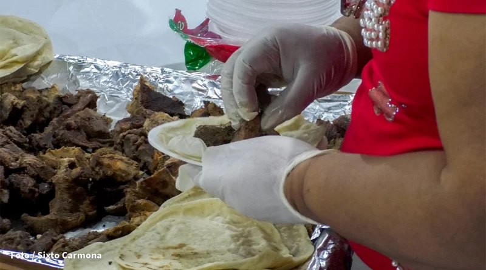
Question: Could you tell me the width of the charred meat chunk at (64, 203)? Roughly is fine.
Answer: Approx. 4 centimetres

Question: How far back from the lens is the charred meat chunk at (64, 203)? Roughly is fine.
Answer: Approx. 74 centimetres

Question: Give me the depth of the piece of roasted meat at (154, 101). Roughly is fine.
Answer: Approx. 91 centimetres

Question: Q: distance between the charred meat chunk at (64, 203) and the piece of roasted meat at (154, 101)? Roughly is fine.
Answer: Approx. 21 centimetres

